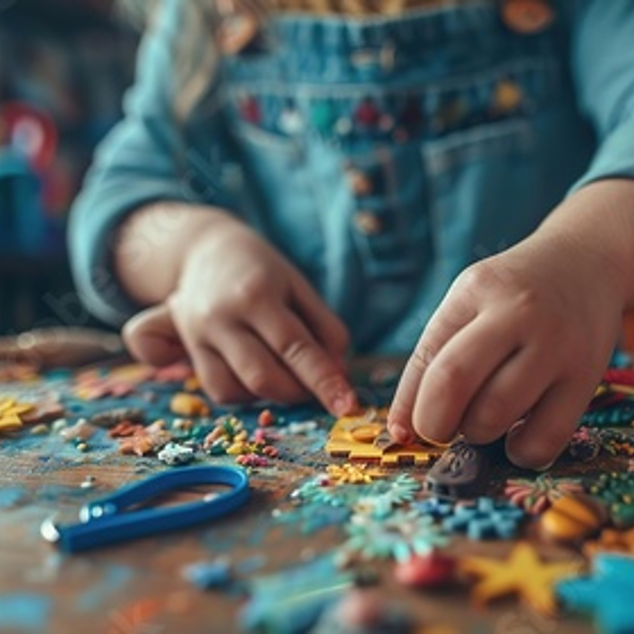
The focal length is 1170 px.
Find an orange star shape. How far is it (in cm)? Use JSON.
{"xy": [519, 578], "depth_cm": 33.2}
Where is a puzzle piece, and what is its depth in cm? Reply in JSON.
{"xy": [365, 442], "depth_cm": 44.6}
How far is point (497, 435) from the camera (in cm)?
41.4
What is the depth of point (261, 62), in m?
0.67
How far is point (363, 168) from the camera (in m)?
0.66
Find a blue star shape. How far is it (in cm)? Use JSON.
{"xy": [485, 519], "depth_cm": 36.9}
